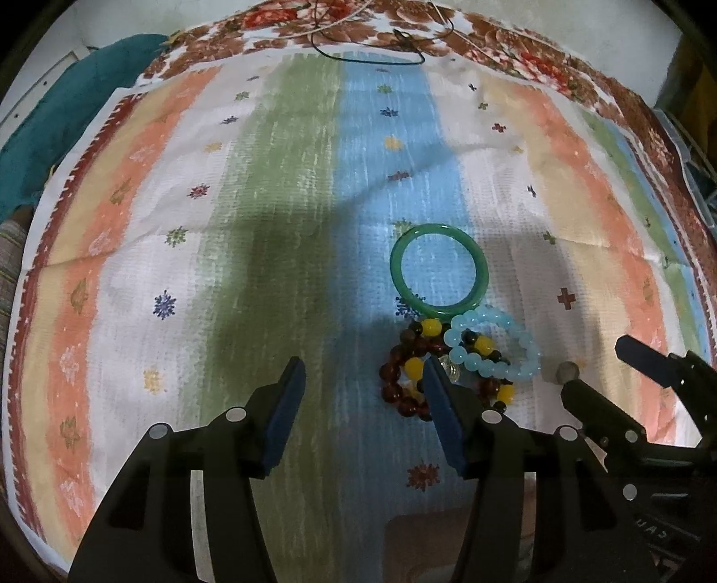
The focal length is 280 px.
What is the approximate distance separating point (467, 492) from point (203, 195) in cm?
32.0

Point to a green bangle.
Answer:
[438, 269]

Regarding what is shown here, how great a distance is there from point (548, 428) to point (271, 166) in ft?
1.052

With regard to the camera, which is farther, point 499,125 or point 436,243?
point 499,125

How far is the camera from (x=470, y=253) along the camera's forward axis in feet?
0.666

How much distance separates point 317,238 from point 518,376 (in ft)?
0.575

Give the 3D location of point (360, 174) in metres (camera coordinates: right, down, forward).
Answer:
(-0.003, -0.108, 0.228)

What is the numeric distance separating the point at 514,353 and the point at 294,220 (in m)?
0.194

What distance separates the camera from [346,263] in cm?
19.6

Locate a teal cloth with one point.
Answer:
(66, 130)

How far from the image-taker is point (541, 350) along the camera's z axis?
0.579 ft

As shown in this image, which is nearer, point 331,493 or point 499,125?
point 331,493

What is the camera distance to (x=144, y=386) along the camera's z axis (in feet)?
0.479

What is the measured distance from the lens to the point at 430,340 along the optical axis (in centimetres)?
17.4

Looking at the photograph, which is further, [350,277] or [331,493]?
[350,277]

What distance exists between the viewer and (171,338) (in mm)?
162

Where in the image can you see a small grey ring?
[567,371]

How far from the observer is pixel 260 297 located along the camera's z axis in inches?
7.14

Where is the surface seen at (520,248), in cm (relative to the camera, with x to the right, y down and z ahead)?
(13.4, -4.0, 20.6)

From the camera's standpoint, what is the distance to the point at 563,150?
0.939 feet

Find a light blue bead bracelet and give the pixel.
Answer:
(497,342)
